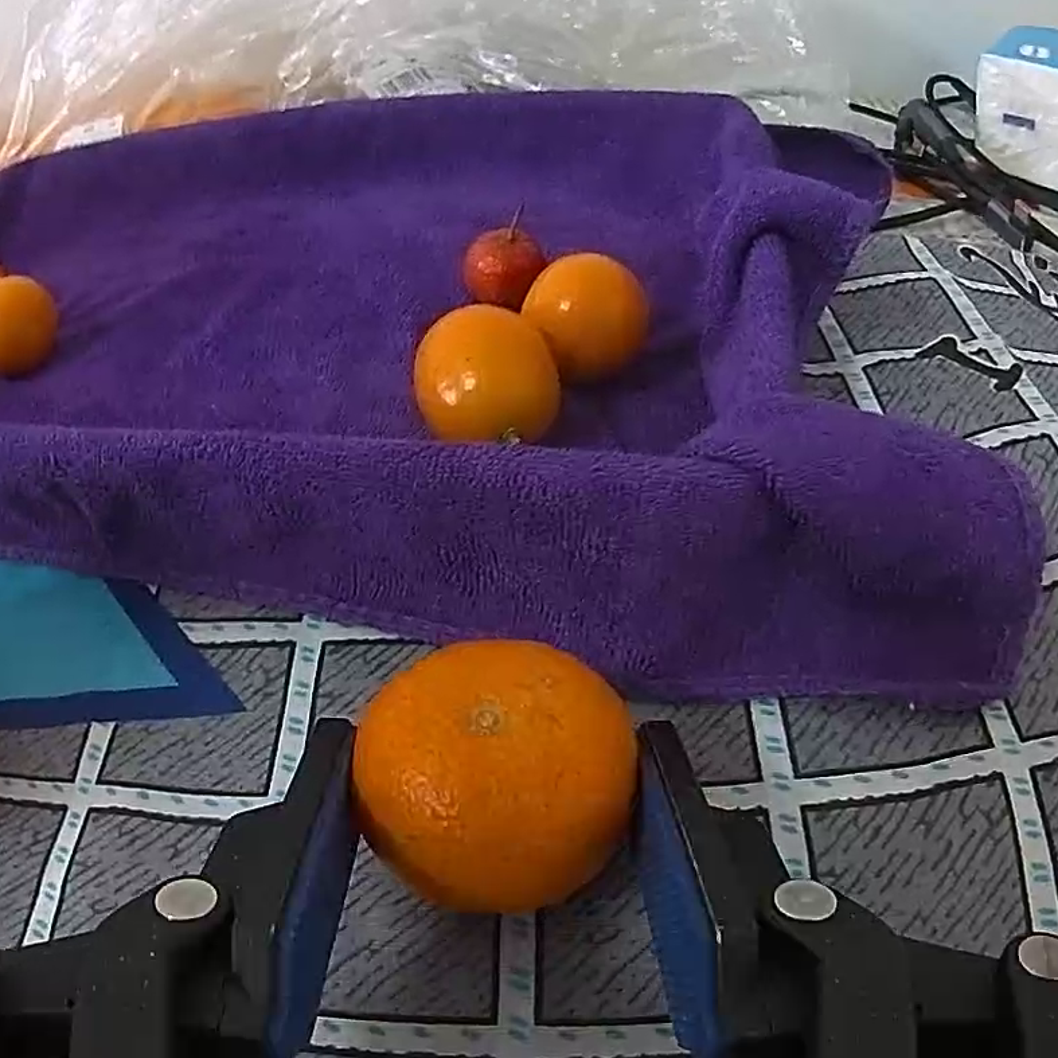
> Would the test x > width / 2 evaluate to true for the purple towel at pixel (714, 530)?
yes
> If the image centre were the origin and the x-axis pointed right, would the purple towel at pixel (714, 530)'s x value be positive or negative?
positive
